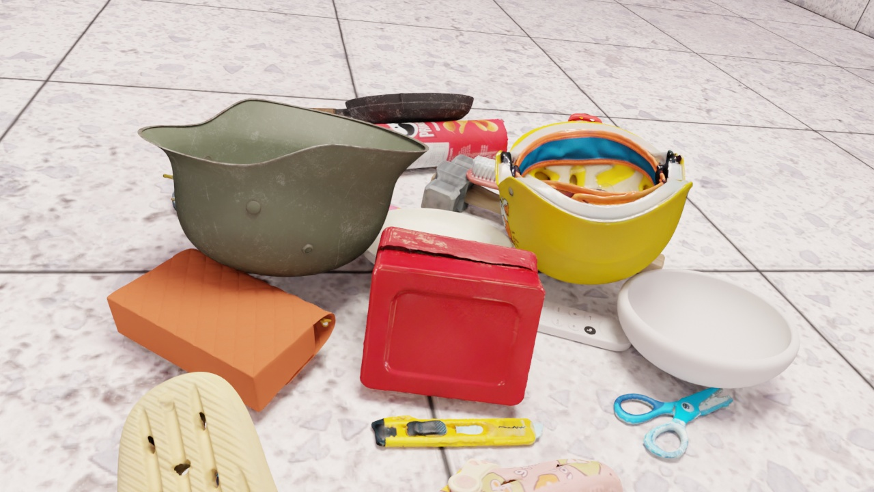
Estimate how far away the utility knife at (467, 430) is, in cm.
55.0
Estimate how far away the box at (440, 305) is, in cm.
58.3
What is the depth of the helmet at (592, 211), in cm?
72.9
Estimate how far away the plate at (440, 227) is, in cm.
72.6
